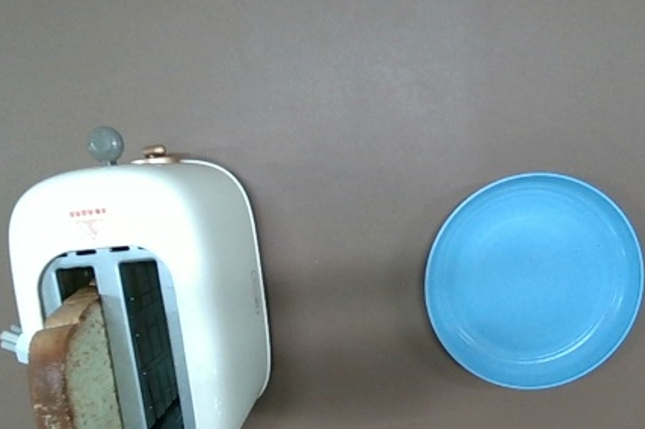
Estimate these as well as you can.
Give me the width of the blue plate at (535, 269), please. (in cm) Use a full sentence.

To fit around the blue plate at (535, 269), the fingers should spread 19.8 cm.

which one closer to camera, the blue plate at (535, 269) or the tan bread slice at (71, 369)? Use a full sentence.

Of the two, the blue plate at (535, 269) and the tan bread slice at (71, 369), the one nearest the camera is the tan bread slice.

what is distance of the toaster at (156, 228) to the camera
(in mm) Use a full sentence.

From where the picture was taken, the toaster at (156, 228) is about 373 mm away.

